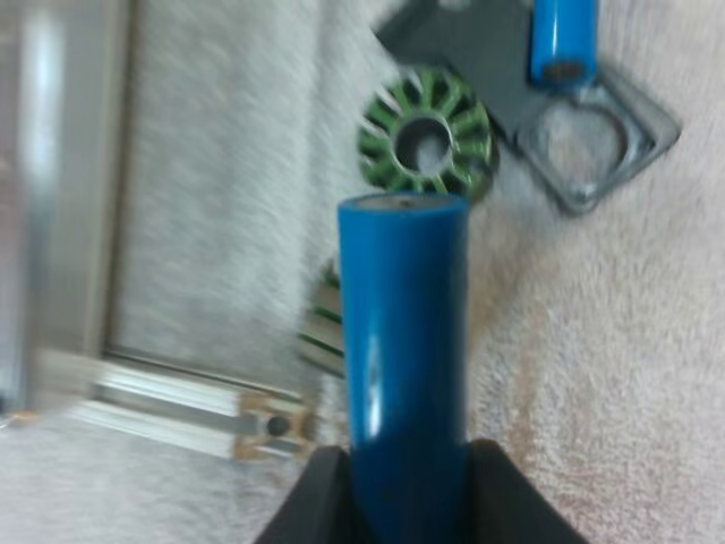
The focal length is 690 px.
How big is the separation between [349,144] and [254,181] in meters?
0.039

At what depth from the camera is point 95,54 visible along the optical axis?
9.06 inches

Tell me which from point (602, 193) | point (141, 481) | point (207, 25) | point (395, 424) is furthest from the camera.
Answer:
point (141, 481)

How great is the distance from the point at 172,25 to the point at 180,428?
0.139 meters

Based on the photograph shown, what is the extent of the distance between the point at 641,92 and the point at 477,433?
0.117 m

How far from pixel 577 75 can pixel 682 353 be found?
90 millimetres

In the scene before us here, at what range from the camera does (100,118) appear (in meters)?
0.240

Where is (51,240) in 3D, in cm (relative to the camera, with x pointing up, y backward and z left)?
(1.4, -22.5, 10.5)

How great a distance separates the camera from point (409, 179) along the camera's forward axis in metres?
0.196

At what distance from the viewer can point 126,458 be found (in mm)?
272

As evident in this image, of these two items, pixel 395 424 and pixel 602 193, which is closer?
pixel 395 424

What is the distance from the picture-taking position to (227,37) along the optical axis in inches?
9.09

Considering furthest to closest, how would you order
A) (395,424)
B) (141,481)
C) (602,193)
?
(141,481)
(602,193)
(395,424)

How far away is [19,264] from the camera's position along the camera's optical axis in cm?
21.5

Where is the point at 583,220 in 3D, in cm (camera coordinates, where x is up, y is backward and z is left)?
(2.0, -21.4, -6.4)

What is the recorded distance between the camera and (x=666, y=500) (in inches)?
8.66

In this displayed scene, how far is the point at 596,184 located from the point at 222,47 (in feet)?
0.425

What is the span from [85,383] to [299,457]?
0.265ft

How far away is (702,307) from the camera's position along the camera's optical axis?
0.684 ft

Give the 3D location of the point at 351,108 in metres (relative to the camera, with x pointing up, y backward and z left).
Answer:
(0.056, -0.220, 0.008)

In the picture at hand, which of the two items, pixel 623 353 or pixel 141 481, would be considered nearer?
pixel 623 353

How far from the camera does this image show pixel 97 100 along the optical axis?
0.237 m

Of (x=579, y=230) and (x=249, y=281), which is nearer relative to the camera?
(x=579, y=230)
